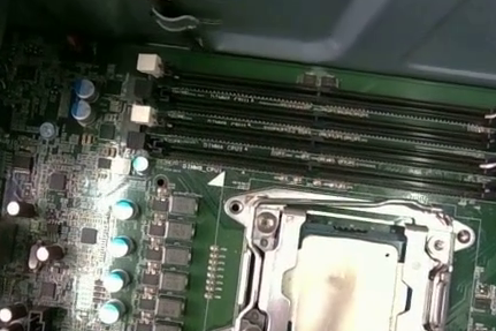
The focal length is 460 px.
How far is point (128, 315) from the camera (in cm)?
18.8
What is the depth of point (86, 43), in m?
0.191
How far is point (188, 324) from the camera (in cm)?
18.7
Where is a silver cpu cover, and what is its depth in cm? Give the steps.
Pixel: (343, 286)
Opposite edges: (241, 277), (446, 301)
Size in pixels = sqrt((446 - 241)^2 + (301 - 277)^2) = 206 px
Actual size: about 8.2 cm
Depth = focal length * actual size / size in pixels = 460 * 8.2 / 206 = 18.3 cm
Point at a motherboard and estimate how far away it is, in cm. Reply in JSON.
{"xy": [351, 237], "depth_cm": 18.2}
